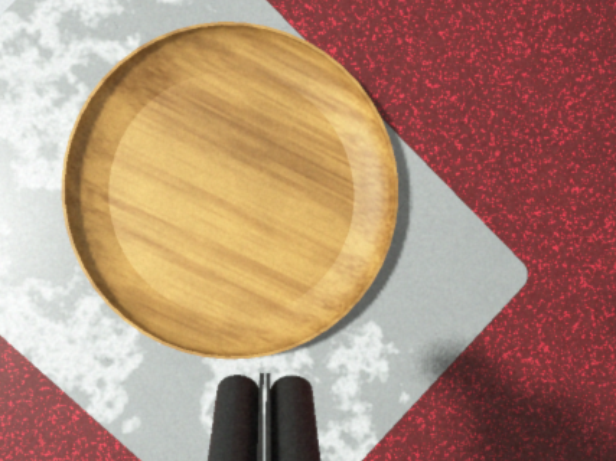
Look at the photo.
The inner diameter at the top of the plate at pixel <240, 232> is 0.196 metres.
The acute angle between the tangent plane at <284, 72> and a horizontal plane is 22°.
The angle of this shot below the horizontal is 80°.
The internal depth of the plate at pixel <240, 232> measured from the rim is 0.016 metres.
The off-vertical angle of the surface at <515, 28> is 90°.
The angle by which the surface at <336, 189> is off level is 0°.
